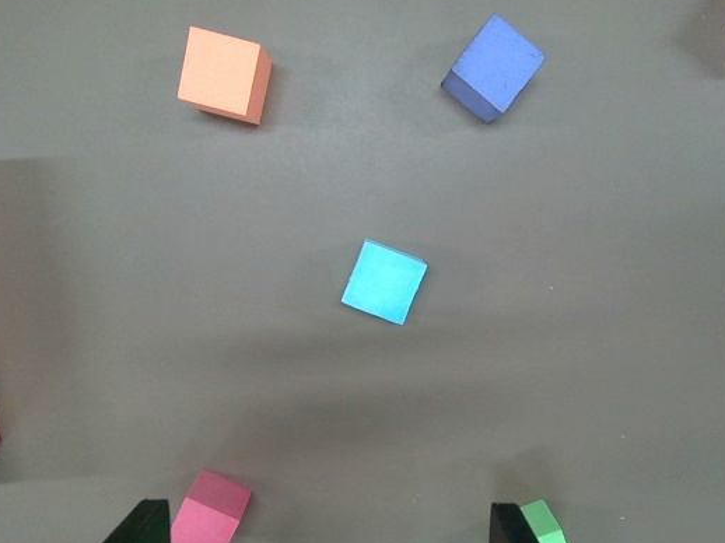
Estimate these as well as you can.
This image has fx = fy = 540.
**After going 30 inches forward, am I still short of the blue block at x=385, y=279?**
No.

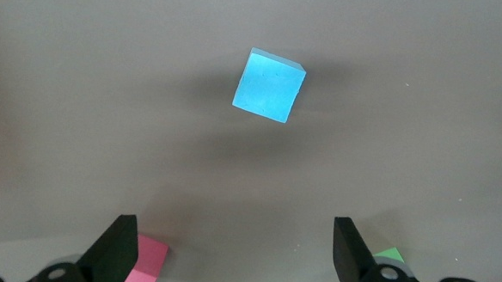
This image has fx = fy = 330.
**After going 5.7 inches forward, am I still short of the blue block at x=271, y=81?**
Yes.

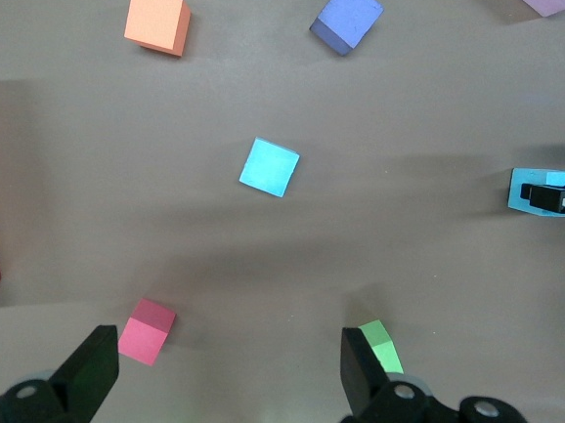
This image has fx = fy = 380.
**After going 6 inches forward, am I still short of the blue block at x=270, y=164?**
Yes.

